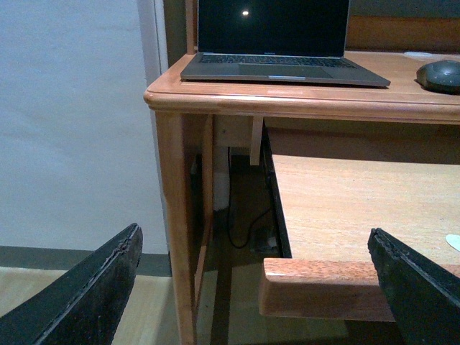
- Q: lateral offset of the mouse at [440, 75] from the end effector's fingertips. Measure in centimeters. A rough figure will do. Use signs: + is right.
= 28
- How far to go forward till I'm level with the mouse at [440, 75]? Measure in centimeters. A rough figure will do.
= 33
